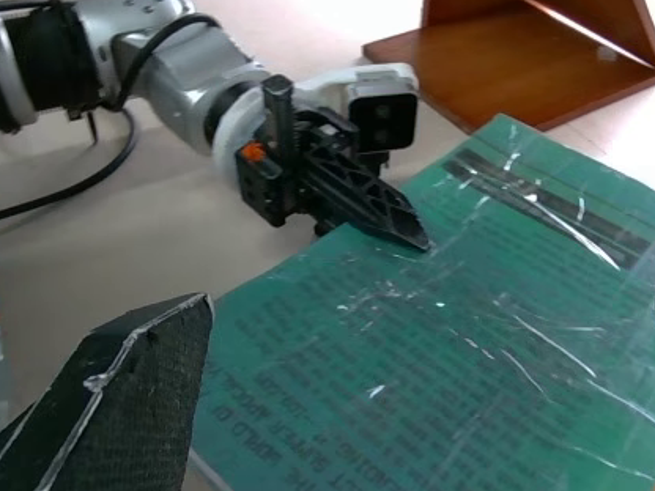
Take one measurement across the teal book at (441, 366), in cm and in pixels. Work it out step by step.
Actual span ~ 15.6 cm
Edge pixels: (275, 268), (650, 490)
Apparent span = sqrt((650 - 275)**2 + (490 - 268)**2) = 436 px
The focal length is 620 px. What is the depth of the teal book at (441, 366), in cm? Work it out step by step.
Distance = focal length * actual span / apparent span = 620 * 15.6 / 436 = 22.2 cm
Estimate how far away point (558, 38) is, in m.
0.505
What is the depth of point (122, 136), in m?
0.406
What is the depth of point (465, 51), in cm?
48.4
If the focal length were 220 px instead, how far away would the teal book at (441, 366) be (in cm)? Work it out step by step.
Distance = focal length * actual span / apparent span = 220 * 15.6 / 436 = 7.9 cm
